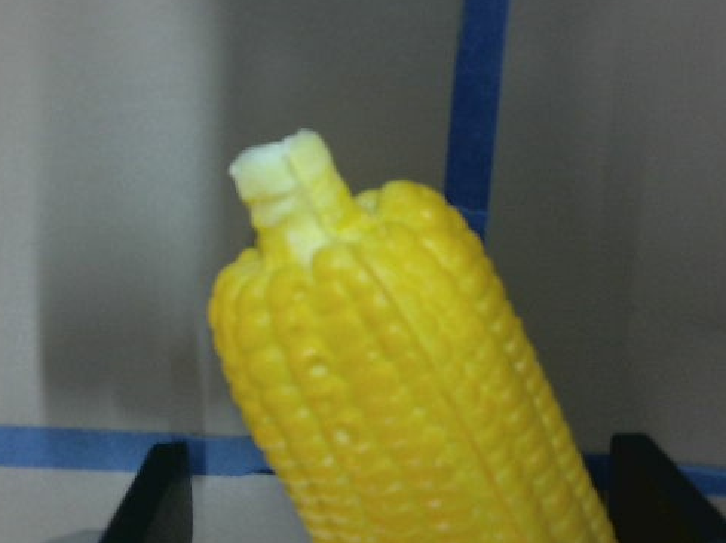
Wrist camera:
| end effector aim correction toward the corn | left 0.00m, up 0.03m |
